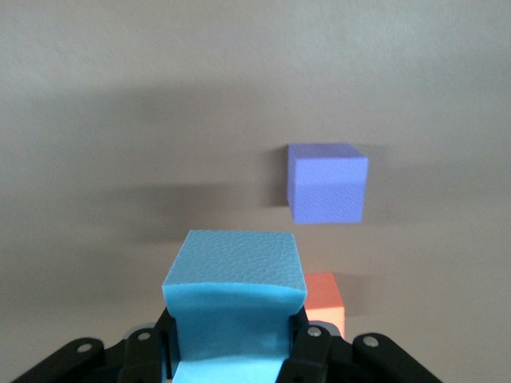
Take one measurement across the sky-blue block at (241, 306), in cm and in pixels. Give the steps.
Real span: about 5.6 cm
Edges: (167, 306), (301, 306)
Apparent span = 301 - 167 = 134 px
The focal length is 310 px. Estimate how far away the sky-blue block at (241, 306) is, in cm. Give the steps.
Distance = focal length * real span / apparent span = 310 * 5.6 / 134 = 13.0 cm
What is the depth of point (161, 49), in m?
0.273
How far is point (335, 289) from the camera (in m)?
0.345
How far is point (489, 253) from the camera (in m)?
0.360
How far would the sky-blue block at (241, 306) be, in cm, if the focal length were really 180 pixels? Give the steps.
Distance = focal length * real span / apparent span = 180 * 5.6 / 134 = 7.5 cm
